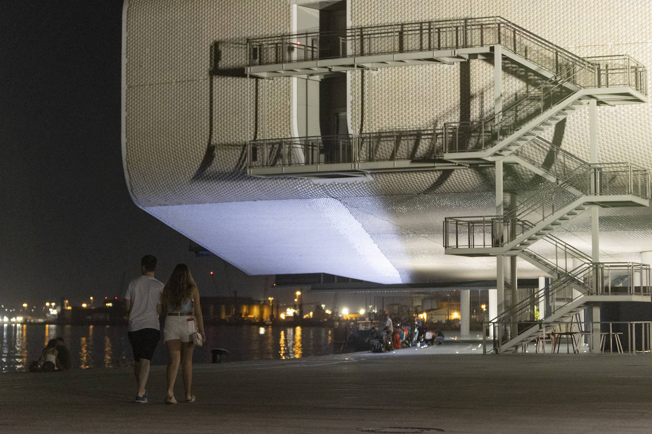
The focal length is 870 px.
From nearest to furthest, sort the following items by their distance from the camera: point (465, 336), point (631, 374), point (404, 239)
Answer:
point (631, 374)
point (404, 239)
point (465, 336)

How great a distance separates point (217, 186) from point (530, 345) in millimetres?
13378

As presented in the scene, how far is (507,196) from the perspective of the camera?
27703 millimetres

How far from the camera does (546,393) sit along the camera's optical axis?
10.3 m

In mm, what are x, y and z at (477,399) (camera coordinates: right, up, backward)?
(1655, -1992, -9500)

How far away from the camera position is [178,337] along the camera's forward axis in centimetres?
914

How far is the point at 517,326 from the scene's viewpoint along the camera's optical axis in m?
26.7

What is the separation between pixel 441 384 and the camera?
38.4 feet

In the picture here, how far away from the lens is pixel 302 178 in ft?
92.3

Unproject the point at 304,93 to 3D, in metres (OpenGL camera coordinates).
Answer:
(-0.71, 4.06, -28.61)

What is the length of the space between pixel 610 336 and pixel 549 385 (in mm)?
14195

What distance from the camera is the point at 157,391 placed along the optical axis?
10.7 m

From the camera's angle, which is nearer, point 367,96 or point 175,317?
point 175,317

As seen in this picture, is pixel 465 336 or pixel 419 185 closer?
pixel 419 185

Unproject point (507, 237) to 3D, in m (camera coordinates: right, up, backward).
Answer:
(5.33, -0.61, -25.55)

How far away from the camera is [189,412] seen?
8.11m

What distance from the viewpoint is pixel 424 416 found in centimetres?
783

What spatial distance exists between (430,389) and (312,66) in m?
17.1

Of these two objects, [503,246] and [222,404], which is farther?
[503,246]

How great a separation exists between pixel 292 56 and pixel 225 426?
21459 millimetres

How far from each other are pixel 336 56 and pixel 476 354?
34.3ft

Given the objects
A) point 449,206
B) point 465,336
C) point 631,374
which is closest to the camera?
point 631,374

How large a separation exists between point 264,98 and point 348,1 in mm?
4045
